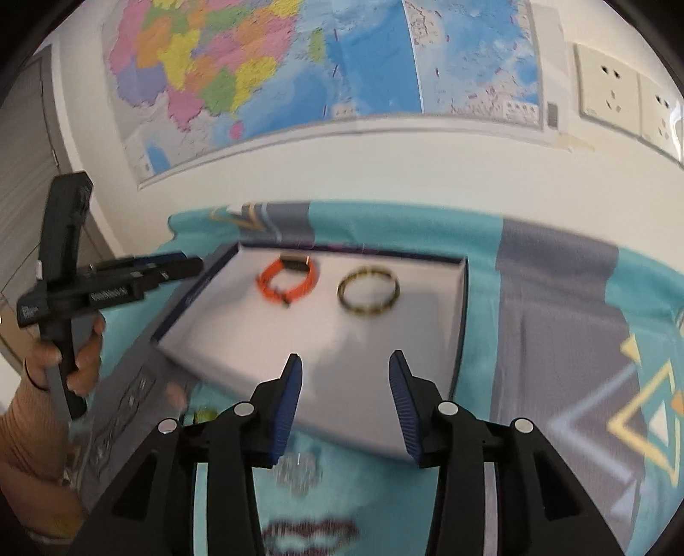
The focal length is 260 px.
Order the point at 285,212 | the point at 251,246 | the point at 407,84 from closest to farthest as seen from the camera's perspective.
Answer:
the point at 407,84 → the point at 251,246 → the point at 285,212

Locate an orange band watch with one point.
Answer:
(288,280)

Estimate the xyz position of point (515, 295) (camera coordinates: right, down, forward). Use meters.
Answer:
(0.167, 0.001, 0.217)

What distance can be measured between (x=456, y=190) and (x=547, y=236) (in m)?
0.12

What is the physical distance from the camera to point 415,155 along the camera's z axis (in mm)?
259

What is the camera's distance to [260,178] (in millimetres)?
373

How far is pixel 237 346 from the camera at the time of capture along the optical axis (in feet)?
0.79

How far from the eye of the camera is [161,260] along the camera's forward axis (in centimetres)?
21.4

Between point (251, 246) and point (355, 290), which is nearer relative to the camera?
point (355, 290)

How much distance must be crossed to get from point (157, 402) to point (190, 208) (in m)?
0.46

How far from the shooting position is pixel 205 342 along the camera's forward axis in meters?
0.25

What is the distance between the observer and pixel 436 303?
0.771 feet

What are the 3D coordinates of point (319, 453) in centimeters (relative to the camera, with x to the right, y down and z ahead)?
(-1.7, 11.1, 15.9)

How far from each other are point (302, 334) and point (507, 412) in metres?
0.19

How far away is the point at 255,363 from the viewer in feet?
0.73

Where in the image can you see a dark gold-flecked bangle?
(369, 291)

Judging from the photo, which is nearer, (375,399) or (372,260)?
(375,399)

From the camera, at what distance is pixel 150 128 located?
0.38 m

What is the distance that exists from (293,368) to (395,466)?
0.11 m
